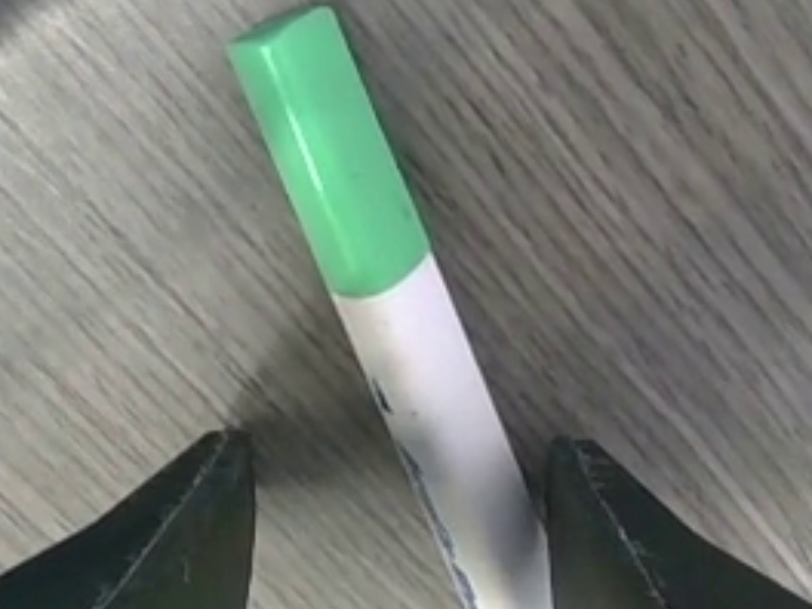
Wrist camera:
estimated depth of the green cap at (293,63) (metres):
0.124
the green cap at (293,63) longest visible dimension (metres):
0.031
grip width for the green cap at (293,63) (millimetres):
12
